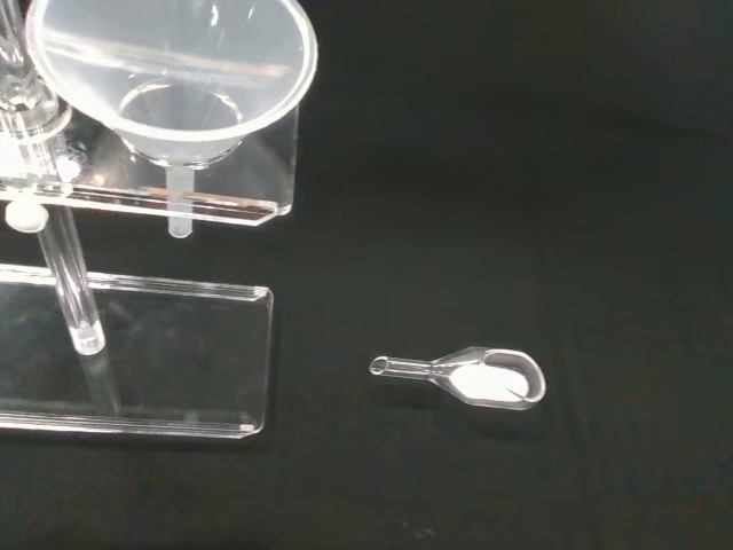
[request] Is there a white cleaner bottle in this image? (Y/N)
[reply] N
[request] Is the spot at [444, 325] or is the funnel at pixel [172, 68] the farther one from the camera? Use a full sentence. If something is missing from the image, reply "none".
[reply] In this photo, of the spot at [444, 325] and the funnel at pixel [172, 68], the more distant one is the spot at [444, 325].
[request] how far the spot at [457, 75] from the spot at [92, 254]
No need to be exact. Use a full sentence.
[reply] The distance of the spot at [457, 75] from the spot at [92, 254] is about 332 millimeters.
